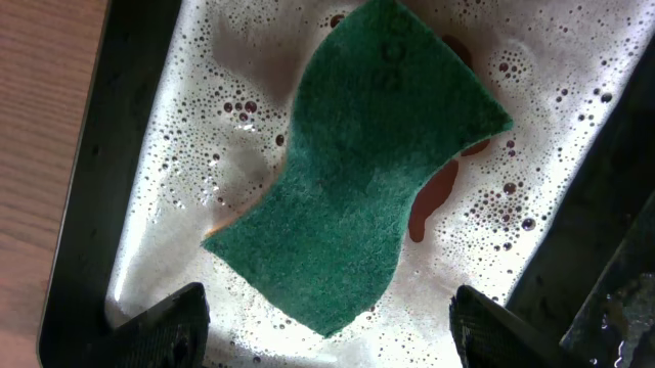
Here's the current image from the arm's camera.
Input: What's the hand-relative offset to the green sponge at (394, 106)? (in cm)
Output: right 2.3, up 4.6 and forward 4.3
